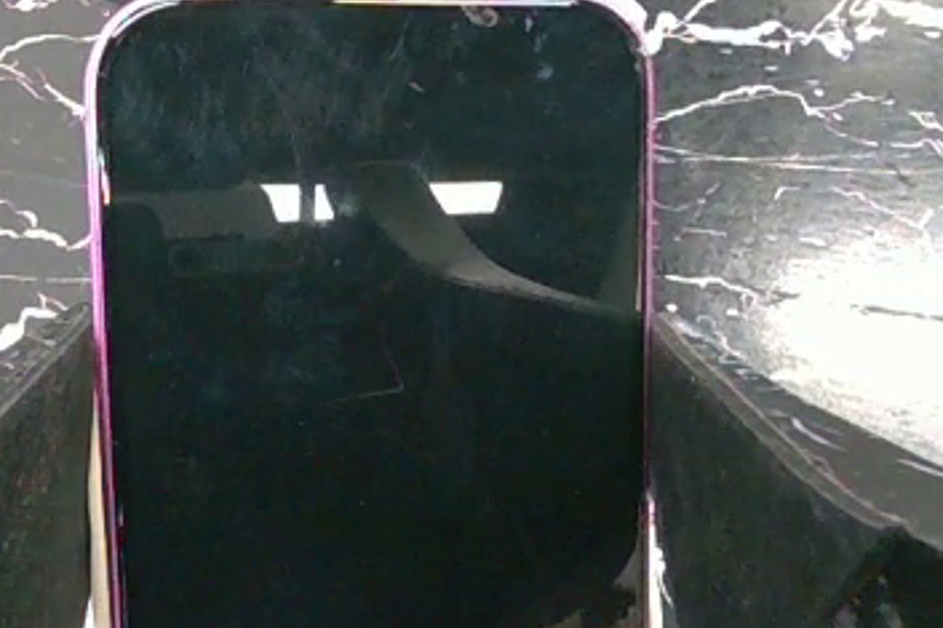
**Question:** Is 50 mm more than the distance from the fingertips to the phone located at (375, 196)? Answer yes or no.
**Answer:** yes

